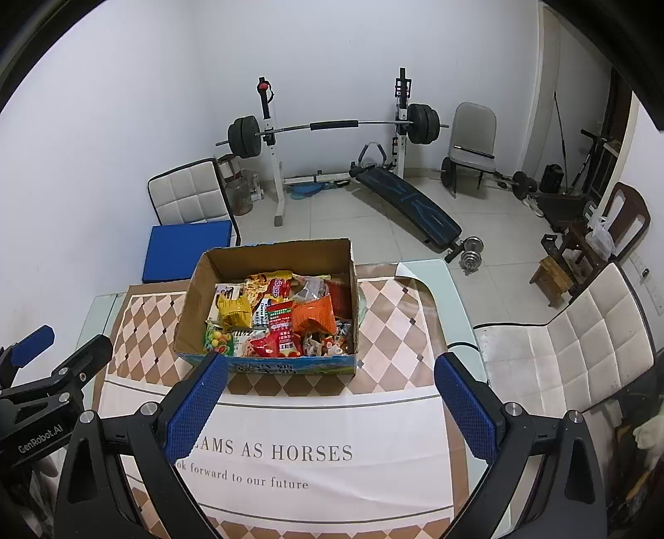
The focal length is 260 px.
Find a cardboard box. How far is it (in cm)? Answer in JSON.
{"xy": [307, 257], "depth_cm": 54.8}
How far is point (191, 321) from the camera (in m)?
0.454
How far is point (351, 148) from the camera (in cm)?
196.6
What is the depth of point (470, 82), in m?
1.394
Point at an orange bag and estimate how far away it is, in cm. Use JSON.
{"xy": [312, 317], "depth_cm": 43.7}
